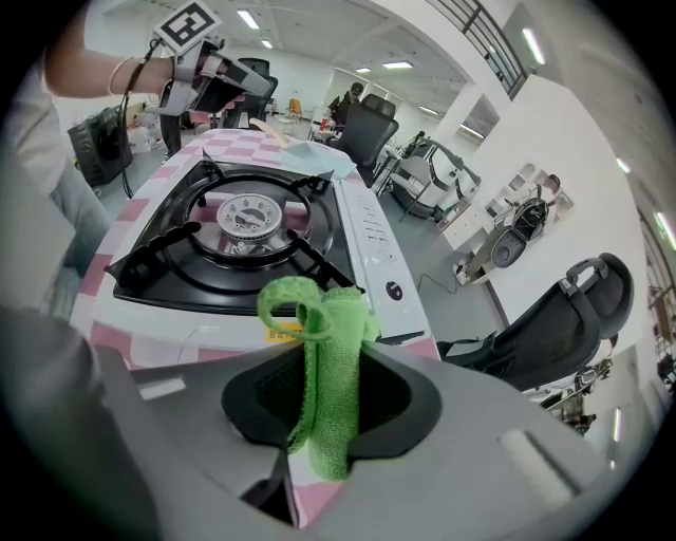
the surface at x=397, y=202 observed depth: 2360 mm
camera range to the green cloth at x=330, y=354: 73 mm
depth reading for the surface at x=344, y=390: 71 mm
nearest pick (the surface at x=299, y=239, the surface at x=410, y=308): the surface at x=299, y=239
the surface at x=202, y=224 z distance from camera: 126 mm
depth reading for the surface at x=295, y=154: 436 mm
